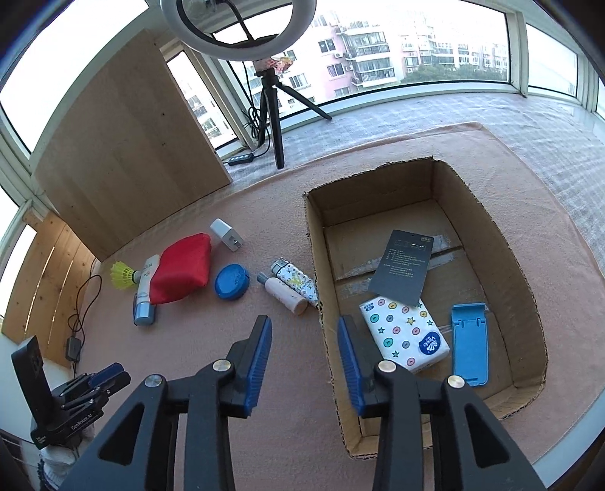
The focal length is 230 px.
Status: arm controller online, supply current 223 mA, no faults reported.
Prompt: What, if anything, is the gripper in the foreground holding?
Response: The foreground gripper isn't holding anything.

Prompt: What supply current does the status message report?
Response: The reported supply current is 223 mA.

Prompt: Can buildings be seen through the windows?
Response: Yes, they can.

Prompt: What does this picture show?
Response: Black gripper jaws are in front of a cloth-covered surface with an open cardboard box and assorted small items, with large windows behind.

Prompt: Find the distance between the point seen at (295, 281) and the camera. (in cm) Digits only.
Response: 26.2

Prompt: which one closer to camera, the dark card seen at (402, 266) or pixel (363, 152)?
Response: dark card seen at (402, 266)

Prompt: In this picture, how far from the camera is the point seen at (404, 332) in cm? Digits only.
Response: 17.0

